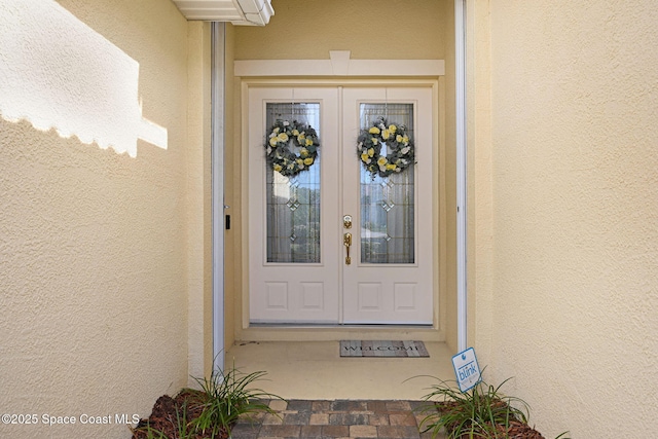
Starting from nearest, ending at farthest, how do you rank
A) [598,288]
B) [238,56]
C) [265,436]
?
1. [598,288]
2. [265,436]
3. [238,56]

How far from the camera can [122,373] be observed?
1.70 m

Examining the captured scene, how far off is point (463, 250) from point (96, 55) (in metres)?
2.00

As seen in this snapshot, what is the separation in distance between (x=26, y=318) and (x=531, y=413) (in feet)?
6.39

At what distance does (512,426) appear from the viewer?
1.89 m

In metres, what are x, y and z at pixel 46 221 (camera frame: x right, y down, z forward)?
(-0.84, 0.01, 1.27)

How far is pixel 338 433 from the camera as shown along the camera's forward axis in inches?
81.1

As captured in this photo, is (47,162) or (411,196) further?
(411,196)

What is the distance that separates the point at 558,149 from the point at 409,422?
1.48 m

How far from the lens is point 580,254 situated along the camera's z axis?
151 cm

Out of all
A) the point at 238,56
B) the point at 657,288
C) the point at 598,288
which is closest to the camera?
the point at 657,288

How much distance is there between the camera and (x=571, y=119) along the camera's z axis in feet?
5.14

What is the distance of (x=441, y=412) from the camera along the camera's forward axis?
7.18ft

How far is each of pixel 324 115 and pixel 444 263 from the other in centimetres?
160

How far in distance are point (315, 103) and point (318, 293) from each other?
1624 millimetres

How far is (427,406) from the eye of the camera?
2.31 meters

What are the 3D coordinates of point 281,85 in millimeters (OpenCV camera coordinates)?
(-405, -1133, 3625)

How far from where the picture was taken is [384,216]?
3668 mm

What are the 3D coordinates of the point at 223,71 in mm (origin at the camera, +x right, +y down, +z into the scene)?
(-636, -894, 2582)

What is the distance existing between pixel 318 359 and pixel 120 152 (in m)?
2.03

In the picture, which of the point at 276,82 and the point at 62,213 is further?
the point at 276,82

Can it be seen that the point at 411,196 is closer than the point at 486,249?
No

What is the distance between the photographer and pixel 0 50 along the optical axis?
110 centimetres
